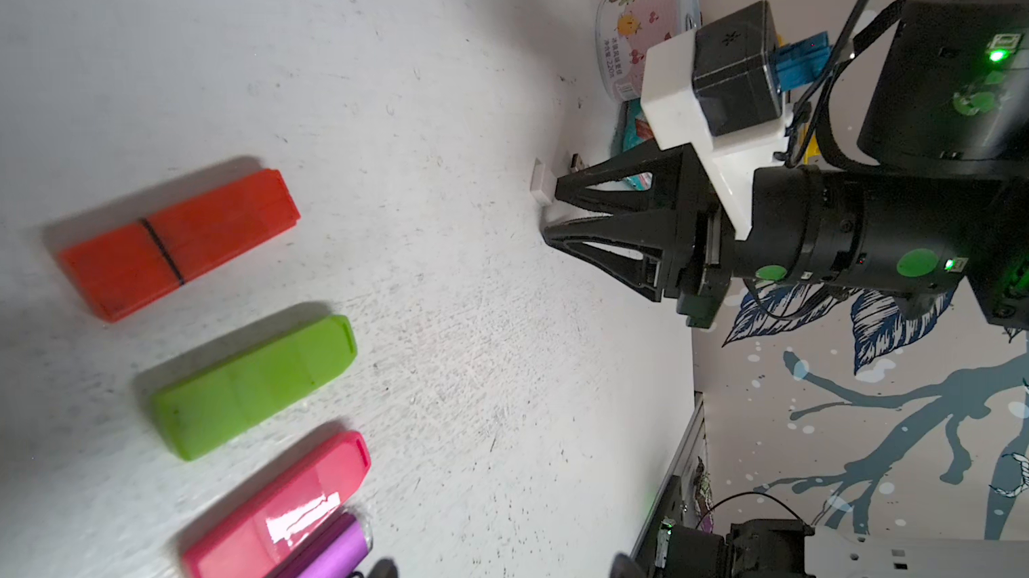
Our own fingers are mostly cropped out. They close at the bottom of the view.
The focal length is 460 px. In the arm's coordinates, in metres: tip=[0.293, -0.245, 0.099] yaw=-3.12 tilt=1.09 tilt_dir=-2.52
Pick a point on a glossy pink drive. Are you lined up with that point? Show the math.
Glossy pink drive: pixel (280, 521)
Going straight down, the gripper lands at: (286, 507)
Gap right in the picture ≈ -0.002 m
Gap up in the picture ≈ -0.004 m
Picture right, in the arm's axes = (cos(yaw), sin(yaw)) = (cos(-3.12), sin(-3.12)) = (-1.000, -0.022)
Picture up, in the arm's axes = (-sin(yaw), cos(yaw)) = (0.022, -1.000)
Move = gap right × picture right + gap up × picture up = -0.002 × (-1.000, -0.022) + (-0.004) × (0.022, -1.000) = (0.002, 0.004) m
Goal = tip + move = (0.293, -0.245) + (0.002, 0.004) = (0.295, -0.241) m
Length of the move = √(0.002² + 0.004²) = 0.004 m
Lined up (within 0.02 m)? 0.004 < 0.02, so yes
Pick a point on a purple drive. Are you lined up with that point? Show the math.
Purple drive: pixel (322, 564)
Going straight down, the gripper lands at: (286, 507)
Gap right in the picture ≈ 0.014 m
Gap up in the picture ≈ -0.021 m
Picture right, in the arm's axes = (cos(yaw), sin(yaw)) = (cos(-3.12), sin(-3.12)) = (-1.000, -0.022)
Picture up, in the arm's axes = (-sin(yaw), cos(yaw)) = (0.022, -1.000)
Move = gap right × picture right + gap up × picture up = 0.014 × (-1.000, -0.022) + (-0.021) × (0.022, -1.000) = (-0.014, 0.021) m
Goal = tip + move = (0.293, -0.245) + (-0.014, 0.021) = (0.279, -0.224) m
Length of the move = √((-0.014)² + 0.021²) = 0.025 m
Lined up (within 0.02 m)? 0.025 ≥ 0.02, so no
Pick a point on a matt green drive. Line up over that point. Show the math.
Matt green drive: pixel (254, 387)
Going straight down, the gripper lands at: (286, 507)
Gap right in the picture ≈ -0.011 m
Gap up in the picture ≈ 0.033 m
Picture right, in the arm's axes = (cos(yaw), sin(yaw)) = (cos(-3.12), sin(-3.12)) = (-1.000, -0.022)
Picture up, in the arm's axes = (-sin(yaw), cos(yaw)) = (0.022, -1.000)
Move = gap right × picture right + gap up × picture up = -0.011 × (-1.000, -0.022) + 0.033 × (0.022, -1.000) = (0.012, -0.033) m
Goal = tip + move = (0.293, -0.245) + (0.012, -0.033) = (0.305, -0.278) m
Length of the move = √(0.012² + (-0.033)²) = 0.035 m
Lined up before the move (within 0.02 m)? 0.035 ≥ 0.02, so no
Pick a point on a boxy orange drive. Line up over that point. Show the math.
Boxy orange drive: pixel (179, 244)
Going straight down, the gripper lands at: (286, 507)
Gap right in the picture ≈ -0.032 m
Gap up in the picture ≈ 0.068 m
Picture right, in the arm's axes = (cos(yaw), sin(yaw)) = (cos(-3.12), sin(-3.12)) = (-1.000, -0.022)
Picture up, in the arm's axes = (-sin(yaw), cos(yaw)) = (0.022, -1.000)
Move = gap right × picture right + gap up × picture up = -0.032 × (-1.000, -0.022) + 0.068 × (0.022, -1.000) = (0.033, -0.067) m
Goal = tip + move = (0.293, -0.245) + (0.033, -0.067) = (0.326, -0.312) m
Length of the move = √(0.033² + (-0.067)²) = 0.075 m
Lined up before the move (within 0.02 m)? 0.075 ≥ 0.02, so no
